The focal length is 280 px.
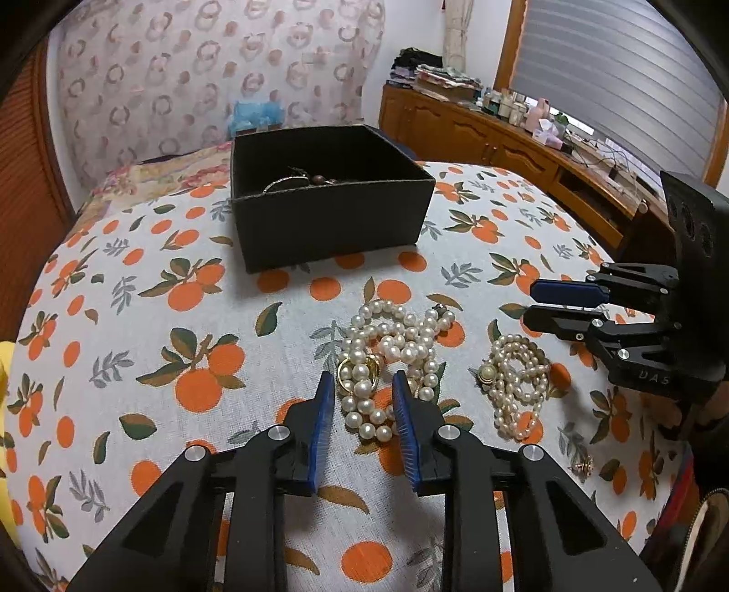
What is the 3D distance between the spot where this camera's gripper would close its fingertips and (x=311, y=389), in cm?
2.6

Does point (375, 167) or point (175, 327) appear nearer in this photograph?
point (175, 327)

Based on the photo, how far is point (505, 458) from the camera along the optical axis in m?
0.067

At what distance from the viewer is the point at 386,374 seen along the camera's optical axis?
143 millimetres

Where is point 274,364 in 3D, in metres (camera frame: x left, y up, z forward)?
(0.046, -0.028, 0.137)

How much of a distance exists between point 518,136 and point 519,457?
149.2 centimetres

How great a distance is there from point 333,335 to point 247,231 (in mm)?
77

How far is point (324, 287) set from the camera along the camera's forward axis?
17.3 cm

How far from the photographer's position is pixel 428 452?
72mm

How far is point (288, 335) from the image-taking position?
0.487 ft

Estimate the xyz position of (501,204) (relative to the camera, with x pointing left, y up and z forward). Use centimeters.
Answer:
(-16.4, 12.6, 28.8)

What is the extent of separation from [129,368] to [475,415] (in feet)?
0.646

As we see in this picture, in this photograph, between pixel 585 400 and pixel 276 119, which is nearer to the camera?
pixel 585 400

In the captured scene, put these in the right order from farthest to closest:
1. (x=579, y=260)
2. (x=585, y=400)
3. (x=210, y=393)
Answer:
(x=579, y=260) > (x=585, y=400) > (x=210, y=393)

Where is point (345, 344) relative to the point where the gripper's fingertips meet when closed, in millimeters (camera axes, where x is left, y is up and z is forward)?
(10, 17, 15)

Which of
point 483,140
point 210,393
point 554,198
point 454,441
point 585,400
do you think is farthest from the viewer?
point 483,140

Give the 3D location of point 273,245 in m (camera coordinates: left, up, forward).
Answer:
(0.055, 0.039, 0.161)

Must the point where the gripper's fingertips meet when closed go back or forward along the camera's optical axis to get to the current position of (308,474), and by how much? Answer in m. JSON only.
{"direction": "back", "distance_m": 0.066}

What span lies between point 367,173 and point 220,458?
0.259 m

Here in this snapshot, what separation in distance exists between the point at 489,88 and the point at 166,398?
2199mm

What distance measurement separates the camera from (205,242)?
18.7 centimetres

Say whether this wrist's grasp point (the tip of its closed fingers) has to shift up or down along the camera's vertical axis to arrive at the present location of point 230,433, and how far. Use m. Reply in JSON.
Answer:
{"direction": "down", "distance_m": 0.023}

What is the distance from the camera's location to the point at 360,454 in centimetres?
11.5

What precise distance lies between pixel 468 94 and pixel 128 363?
2.000 m

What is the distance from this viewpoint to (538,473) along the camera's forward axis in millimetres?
54

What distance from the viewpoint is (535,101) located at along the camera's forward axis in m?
1.174
